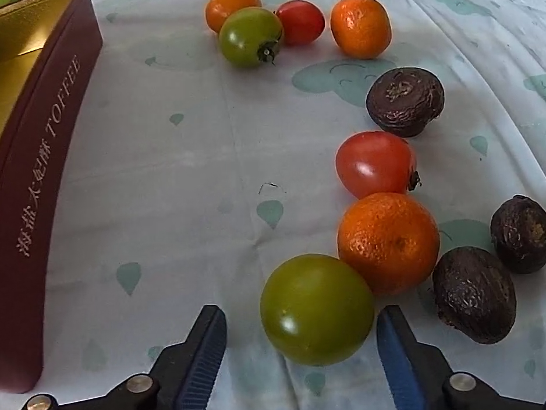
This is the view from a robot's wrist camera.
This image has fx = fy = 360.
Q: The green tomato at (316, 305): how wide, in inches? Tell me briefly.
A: Best guess: 1.4 in.
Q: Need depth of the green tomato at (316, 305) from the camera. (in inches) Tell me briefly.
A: About 4.0 in.
